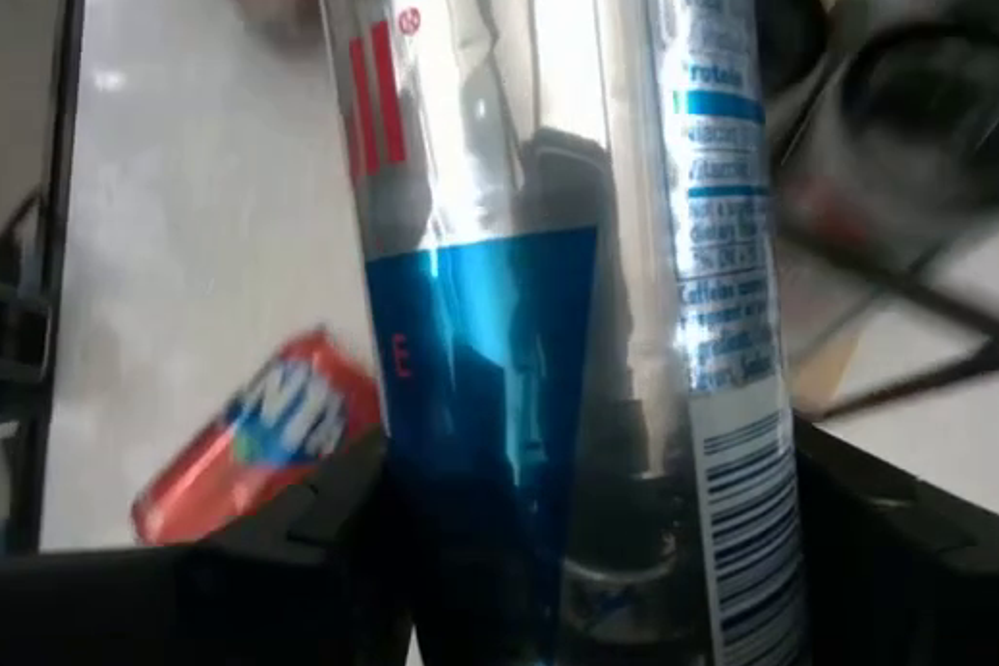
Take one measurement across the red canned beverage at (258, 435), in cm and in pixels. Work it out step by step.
Real span ≈ 11.8 cm
Edge pixels: (135, 524), (358, 365)
Span in pixels = sqrt((358 - 135)^2 + (524 - 365)^2) = 274 px
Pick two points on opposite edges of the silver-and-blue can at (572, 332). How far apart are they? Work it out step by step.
Real span ≈ 4.7 cm
Edge pixels: (379, 350), (775, 315)
Span in pixels = sqrt((775 - 379)^2 + (350 - 315)^2) = 398 px
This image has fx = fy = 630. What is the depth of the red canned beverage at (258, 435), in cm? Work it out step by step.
Distance from the camera = focal length * real span / span in pixels = 630 * 11.8 / 274 = 27.1 cm
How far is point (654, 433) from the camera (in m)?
0.066
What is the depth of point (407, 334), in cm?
7.1
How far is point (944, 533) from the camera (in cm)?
6.1
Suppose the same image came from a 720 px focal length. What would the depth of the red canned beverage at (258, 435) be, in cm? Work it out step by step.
Distance from the camera = focal length * real span / span in pixels = 720 * 11.8 / 274 = 31.0 cm
